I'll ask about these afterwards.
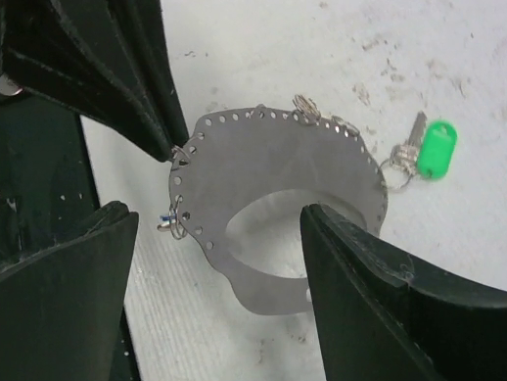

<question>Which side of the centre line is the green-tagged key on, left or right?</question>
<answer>Right.</answer>
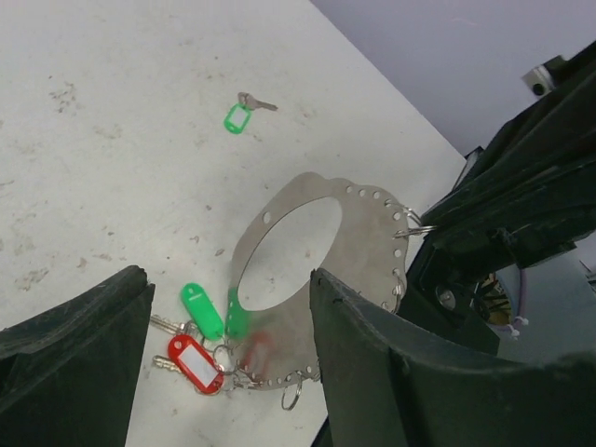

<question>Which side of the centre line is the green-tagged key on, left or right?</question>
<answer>Left.</answer>
